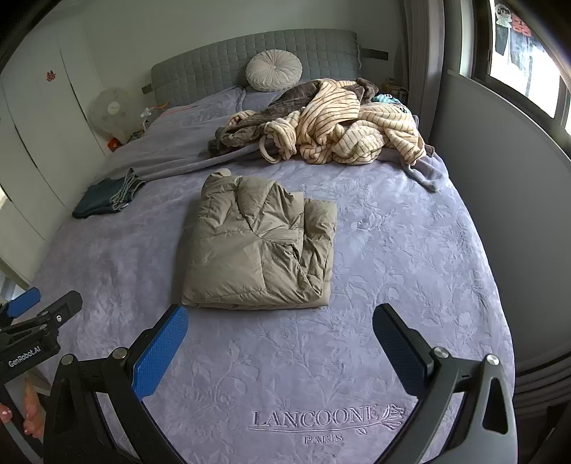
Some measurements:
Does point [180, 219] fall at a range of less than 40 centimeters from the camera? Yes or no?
No.
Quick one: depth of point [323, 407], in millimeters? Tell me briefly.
In camera coordinates, point [323, 407] has a depth of 272 millimeters.
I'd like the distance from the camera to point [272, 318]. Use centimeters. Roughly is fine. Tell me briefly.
The camera is separated from point [272, 318] by 38 centimeters.
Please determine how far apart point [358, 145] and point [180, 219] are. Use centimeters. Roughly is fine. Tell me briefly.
Between point [358, 145] and point [180, 219], the distance is 53 centimeters.
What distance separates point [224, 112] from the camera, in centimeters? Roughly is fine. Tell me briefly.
Point [224, 112] sits 95 centimeters from the camera.
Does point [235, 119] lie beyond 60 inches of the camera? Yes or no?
No.
